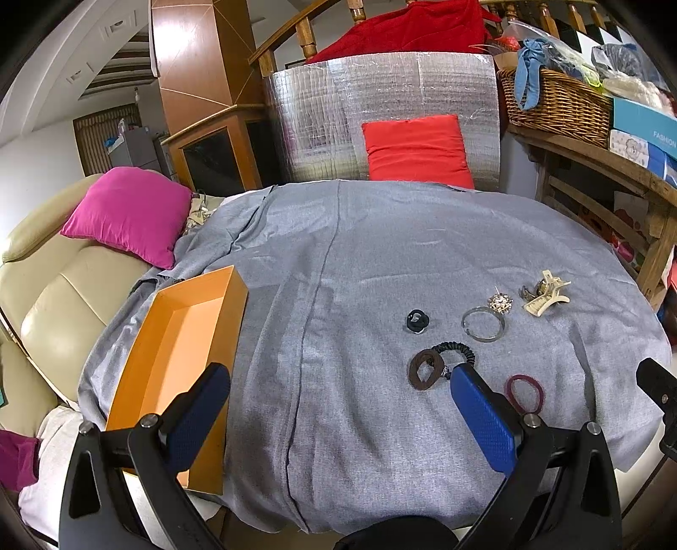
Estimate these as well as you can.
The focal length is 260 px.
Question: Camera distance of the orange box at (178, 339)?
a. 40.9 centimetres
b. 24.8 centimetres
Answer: a.

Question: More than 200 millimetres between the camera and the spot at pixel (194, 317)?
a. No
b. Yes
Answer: b.

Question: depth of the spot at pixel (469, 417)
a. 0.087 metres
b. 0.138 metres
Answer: a.

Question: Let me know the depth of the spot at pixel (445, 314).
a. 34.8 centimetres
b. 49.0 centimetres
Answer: a.

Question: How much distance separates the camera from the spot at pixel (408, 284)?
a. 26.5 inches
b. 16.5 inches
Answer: b.

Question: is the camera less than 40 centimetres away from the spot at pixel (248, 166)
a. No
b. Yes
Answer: a.

